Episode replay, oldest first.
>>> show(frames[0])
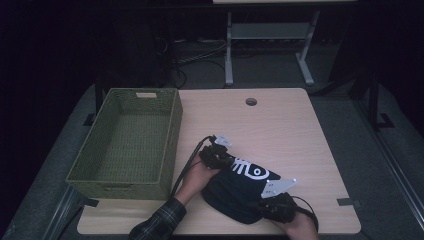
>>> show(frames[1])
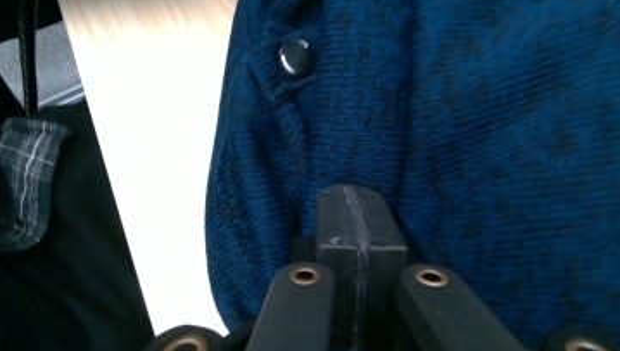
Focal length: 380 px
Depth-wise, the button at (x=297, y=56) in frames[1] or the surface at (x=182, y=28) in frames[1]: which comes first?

The closer one is the button at (x=297, y=56) in frames[1].

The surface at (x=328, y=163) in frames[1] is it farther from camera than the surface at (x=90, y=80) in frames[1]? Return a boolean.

false

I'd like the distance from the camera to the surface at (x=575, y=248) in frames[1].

9.5 cm.

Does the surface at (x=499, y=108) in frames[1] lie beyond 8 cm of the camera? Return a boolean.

true

